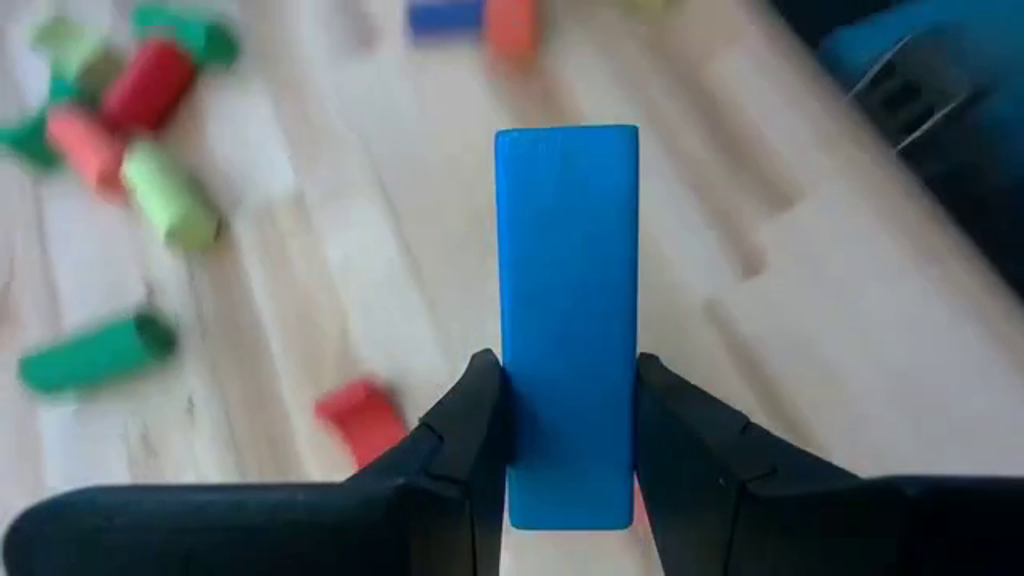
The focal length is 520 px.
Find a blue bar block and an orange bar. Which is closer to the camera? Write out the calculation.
Blue bar block: pixel (567, 167), depth ≈ 8.9 cm
Orange bar: pixel (90, 146), depth ≈ 30.4 cm
Depths: 8.9 < 30.4
Closer: blue bar block
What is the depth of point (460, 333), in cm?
28.0
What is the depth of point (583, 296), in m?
0.091
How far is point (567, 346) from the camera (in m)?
0.092
